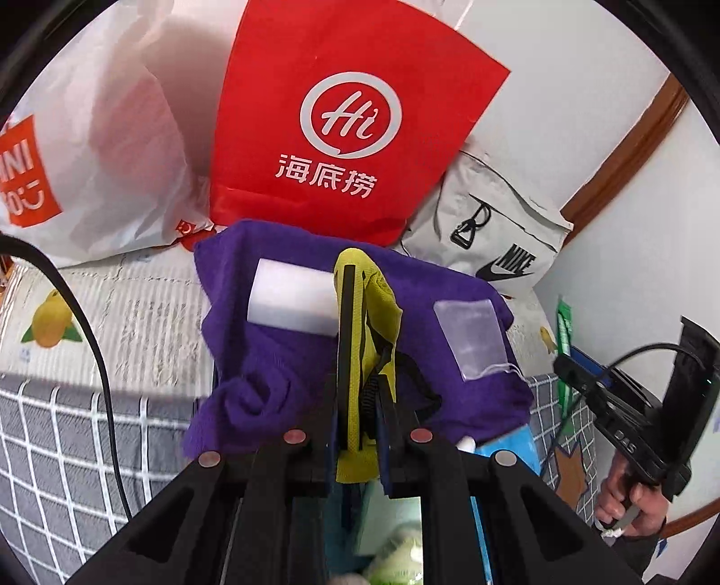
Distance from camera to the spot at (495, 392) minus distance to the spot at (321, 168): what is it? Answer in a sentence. The spot at (495, 392) sits 6.6 centimetres further back.
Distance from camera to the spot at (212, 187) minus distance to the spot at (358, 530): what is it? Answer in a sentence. The spot at (212, 187) sits 7.4 centimetres further back.
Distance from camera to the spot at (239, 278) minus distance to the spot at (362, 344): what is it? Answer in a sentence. The spot at (239, 278) sits 10.8 centimetres further back.
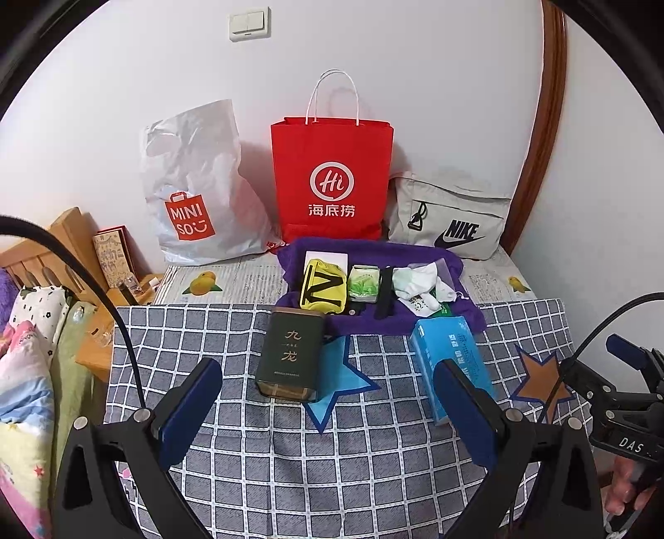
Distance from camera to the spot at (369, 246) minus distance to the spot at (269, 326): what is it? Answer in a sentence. The spot at (369, 246) sits 19.1 centimetres further back.
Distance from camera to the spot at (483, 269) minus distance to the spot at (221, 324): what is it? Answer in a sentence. The spot at (483, 269) sits 14.9 centimetres further back.
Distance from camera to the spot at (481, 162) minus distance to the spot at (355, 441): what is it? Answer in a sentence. The spot at (481, 162) sits 27.4 centimetres further back.
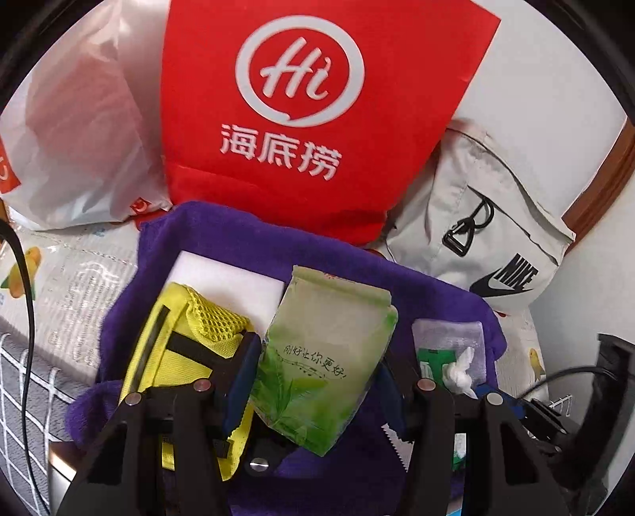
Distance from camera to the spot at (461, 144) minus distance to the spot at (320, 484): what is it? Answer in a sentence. The spot at (461, 144) sits 5.7 centimetres further back.
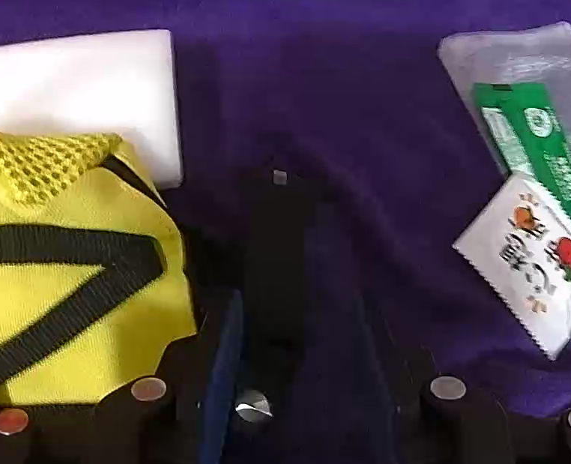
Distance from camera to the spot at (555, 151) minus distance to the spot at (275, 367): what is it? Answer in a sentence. The spot at (555, 151) sits 5.7 centimetres further back.
